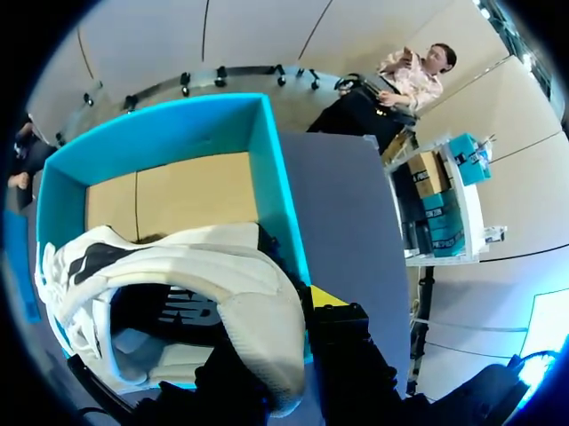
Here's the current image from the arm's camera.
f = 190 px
Quick check: how far is the spot at pixel (356, 110) from the spot at pixel (151, 168)? [inches] Reply in plain English. The estimated distance from the spot at pixel (151, 168) to the spot at pixel (356, 110) is 38.8 inches.
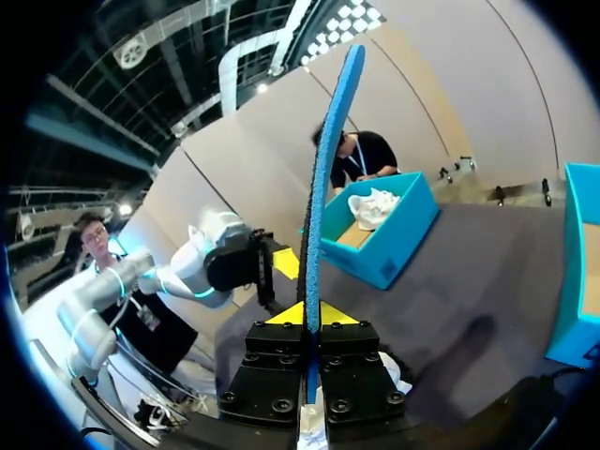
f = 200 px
Quick check: how far is the spot at pixel (295, 111) from the spot at pixel (323, 105)? [inches] Reply in plain English. The estimated distance from the spot at pixel (323, 105) to the spot at pixel (295, 111) is 11.1 inches.
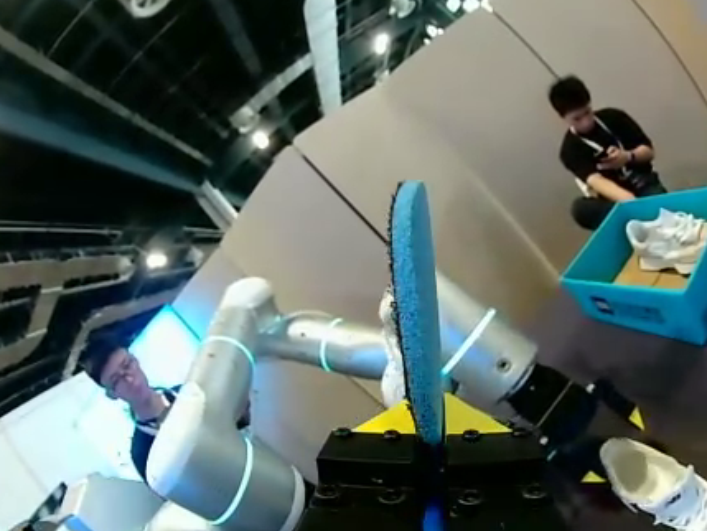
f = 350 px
Quick check: how far is the spot at pixel (676, 164) from the spot at pixel (641, 391)? [inches] Reply in plain English. The estimated distance from the spot at pixel (641, 391) to the spot at pixel (676, 164) is 78.8 inches.
